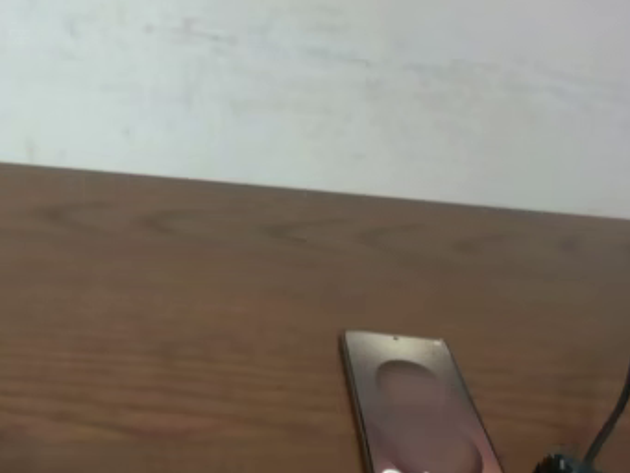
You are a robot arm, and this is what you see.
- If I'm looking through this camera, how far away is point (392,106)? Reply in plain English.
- The camera sees point (392,106) at a depth of 62.9cm.
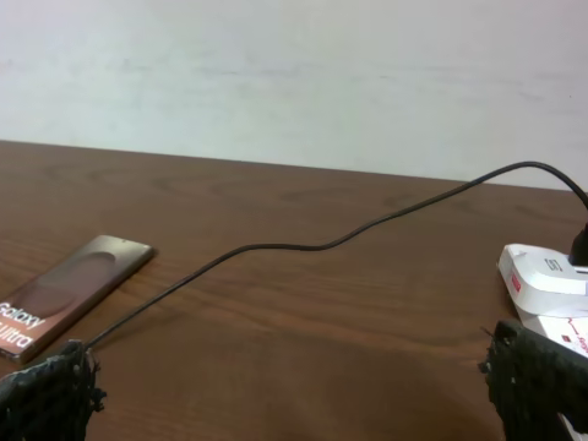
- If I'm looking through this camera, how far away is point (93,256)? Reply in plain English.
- The camera sees point (93,256) at a depth of 39.7cm.
